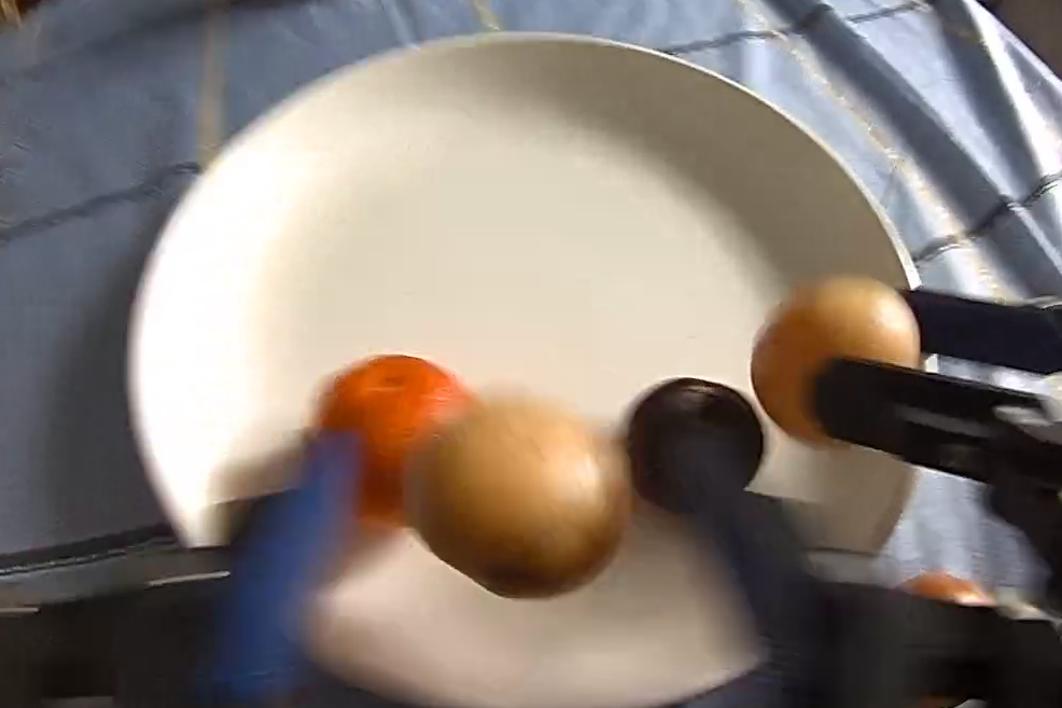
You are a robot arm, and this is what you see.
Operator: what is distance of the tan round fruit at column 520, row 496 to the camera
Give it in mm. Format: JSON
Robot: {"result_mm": 133}
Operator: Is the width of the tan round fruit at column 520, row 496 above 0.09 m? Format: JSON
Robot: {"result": false}
